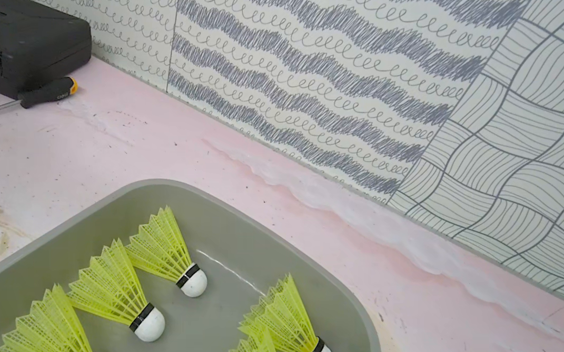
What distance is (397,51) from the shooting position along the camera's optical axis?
0.51 m

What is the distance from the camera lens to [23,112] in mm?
432

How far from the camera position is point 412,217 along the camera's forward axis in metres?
0.59

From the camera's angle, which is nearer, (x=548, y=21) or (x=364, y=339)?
(x=364, y=339)

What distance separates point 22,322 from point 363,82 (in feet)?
1.56

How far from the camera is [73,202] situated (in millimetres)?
350

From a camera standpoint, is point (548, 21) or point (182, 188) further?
point (548, 21)

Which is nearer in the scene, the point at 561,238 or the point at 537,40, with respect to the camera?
the point at 537,40

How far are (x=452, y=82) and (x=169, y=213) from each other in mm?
377

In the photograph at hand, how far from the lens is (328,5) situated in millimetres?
507

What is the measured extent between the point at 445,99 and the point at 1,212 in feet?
1.75

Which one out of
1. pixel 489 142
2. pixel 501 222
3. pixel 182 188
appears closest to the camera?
pixel 182 188

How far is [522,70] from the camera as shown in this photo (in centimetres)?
48.0

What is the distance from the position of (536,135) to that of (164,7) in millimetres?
529

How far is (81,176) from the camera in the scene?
0.38 m

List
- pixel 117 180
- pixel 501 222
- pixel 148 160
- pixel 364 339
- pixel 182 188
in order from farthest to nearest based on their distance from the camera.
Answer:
pixel 501 222 → pixel 148 160 → pixel 117 180 → pixel 182 188 → pixel 364 339

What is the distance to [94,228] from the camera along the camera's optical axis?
0.28m

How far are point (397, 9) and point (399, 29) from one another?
0.85 inches

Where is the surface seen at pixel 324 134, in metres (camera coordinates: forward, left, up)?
(0.576, -0.057, 0.055)

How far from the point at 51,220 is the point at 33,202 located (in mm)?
32

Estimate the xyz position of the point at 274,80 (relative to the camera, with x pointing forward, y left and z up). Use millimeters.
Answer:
(568, 18, 132)

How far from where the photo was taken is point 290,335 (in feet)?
0.94

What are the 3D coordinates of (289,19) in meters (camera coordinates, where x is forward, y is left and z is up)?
(0.527, -0.003, 0.196)
